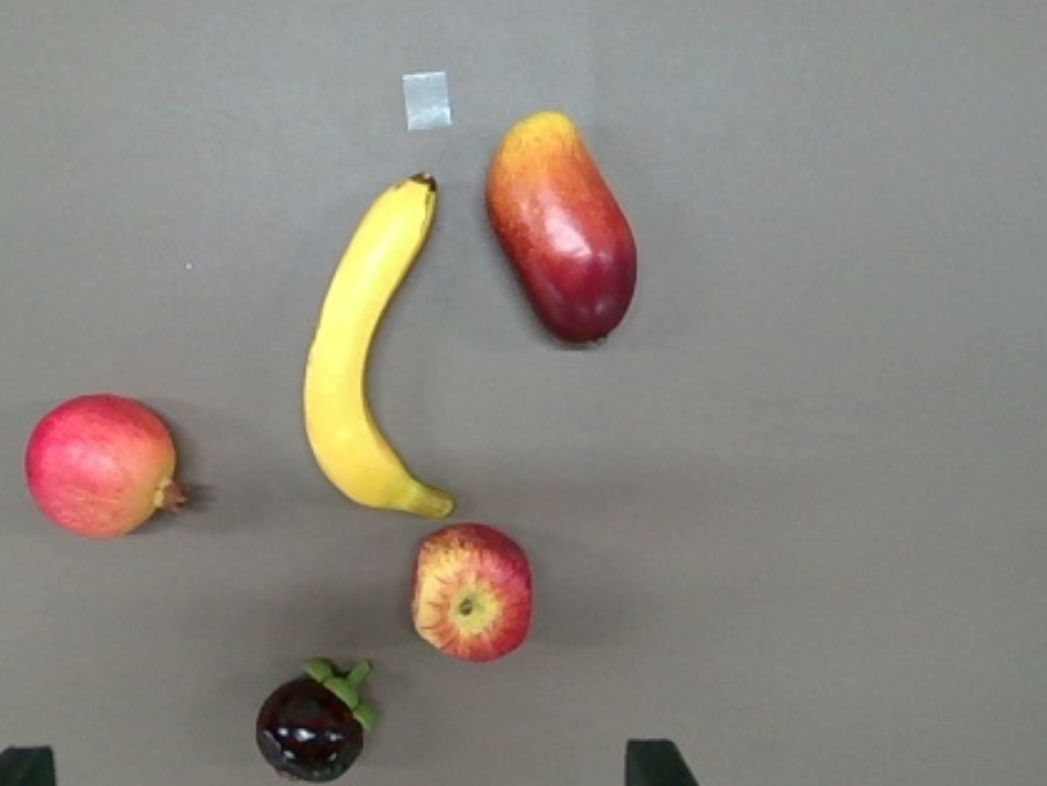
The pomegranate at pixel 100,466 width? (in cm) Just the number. 7.9
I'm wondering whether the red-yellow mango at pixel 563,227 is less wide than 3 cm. nope
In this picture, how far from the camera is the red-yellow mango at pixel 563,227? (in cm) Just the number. 48.4
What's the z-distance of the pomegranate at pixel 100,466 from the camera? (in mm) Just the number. 494
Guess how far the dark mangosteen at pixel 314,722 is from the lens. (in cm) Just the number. 53.3
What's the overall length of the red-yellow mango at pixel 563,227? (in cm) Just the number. 11.4
